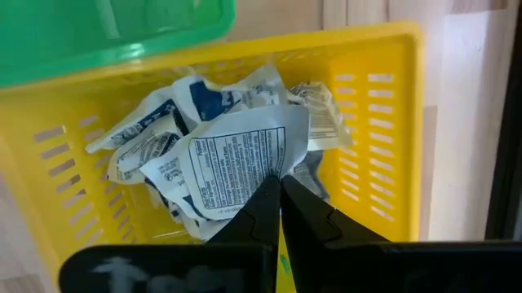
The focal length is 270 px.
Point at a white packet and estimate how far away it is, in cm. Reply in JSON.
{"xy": [241, 147], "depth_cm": 11.0}
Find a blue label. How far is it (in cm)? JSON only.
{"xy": [213, 102], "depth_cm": 11.7}
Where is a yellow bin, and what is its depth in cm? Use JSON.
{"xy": [84, 212], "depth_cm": 11.3}
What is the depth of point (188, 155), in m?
0.113
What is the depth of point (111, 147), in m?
0.122
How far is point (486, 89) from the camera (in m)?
0.180
